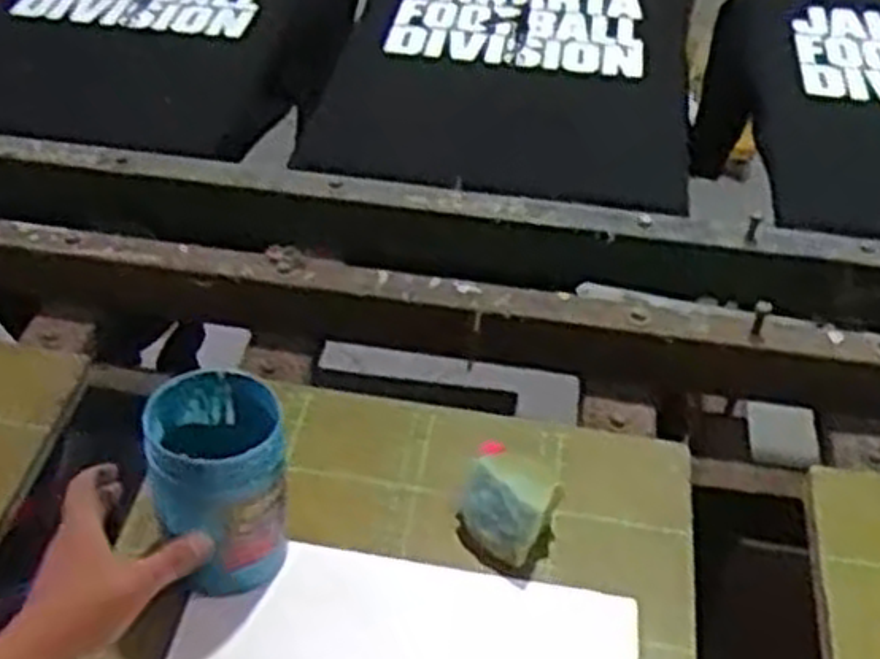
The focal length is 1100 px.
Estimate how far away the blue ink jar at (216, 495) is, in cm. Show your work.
Edges: (208, 370), (227, 596)
True size: about 15.0 cm
Size in the image = sqrt((227 - 208)^2 + (596 - 370)^2) = 227 px
Distance = focal length * true size / size in the image = 1100 * 15.0 / 227 = 72.7 cm
